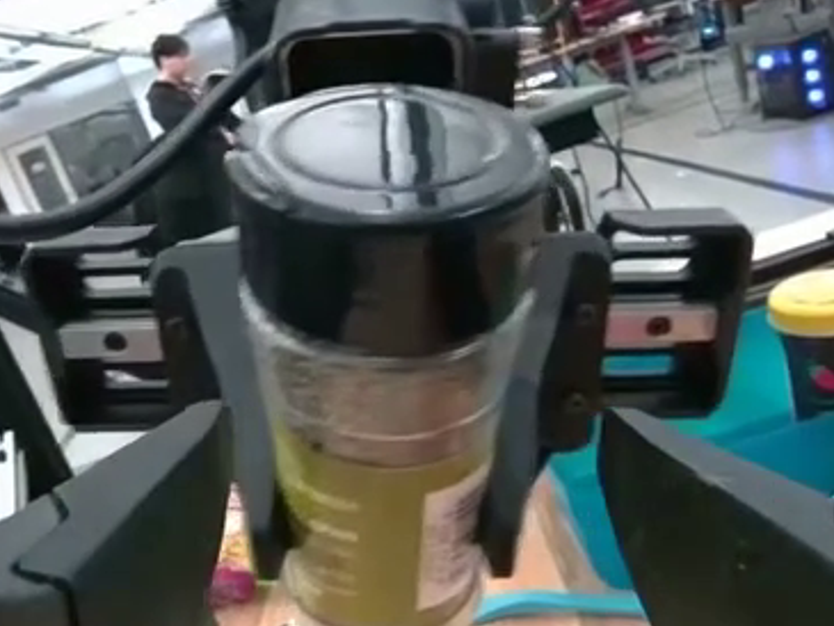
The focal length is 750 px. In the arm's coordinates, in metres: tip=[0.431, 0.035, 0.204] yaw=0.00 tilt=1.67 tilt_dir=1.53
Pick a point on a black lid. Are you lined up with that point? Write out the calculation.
Black lid: pixel (387, 172)
Where the gripper would land if it went straight down: (421, 436)
Gap right in the picture ≈ 0.008 m, ignoring height (the point only appears left of the landing spot because of the viewpoint)
Gap up in the picture ≈ -0.004 m
Picture right, in the arm's axes = (cos(yaw), sin(yaw)) = (cos(0.00), sin(0.00)) = (1.000, 0.000)
Picture up, in the arm's axes = (-sin(yaw), cos(yaw)) = (0.000, 1.000)
Move = gap right × picture right + gap up × picture up = 0.008 × (1.000, 0.000) + (-0.004) × (0.000, 1.000) = (0.008, -0.004) m
Goal = tip + move = (0.431, 0.035) + (0.008, -0.004) = (0.439, 0.031) m
Length of the move = √(0.008² + (-0.004)²) = 0.009 m
Lined up (within 0.02 m)? 0.009 < 0.02, so yes
